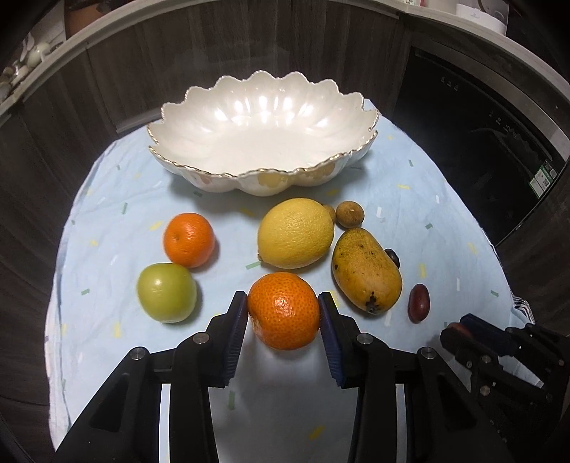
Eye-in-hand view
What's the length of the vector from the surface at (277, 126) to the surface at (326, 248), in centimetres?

22.8 centimetres

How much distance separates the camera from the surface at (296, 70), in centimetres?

50.6 centimetres

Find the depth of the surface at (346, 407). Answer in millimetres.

120 millimetres

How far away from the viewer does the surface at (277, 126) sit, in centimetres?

29.8 centimetres

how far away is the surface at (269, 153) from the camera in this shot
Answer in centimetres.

26.0 centimetres

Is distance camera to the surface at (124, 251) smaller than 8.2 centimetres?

no

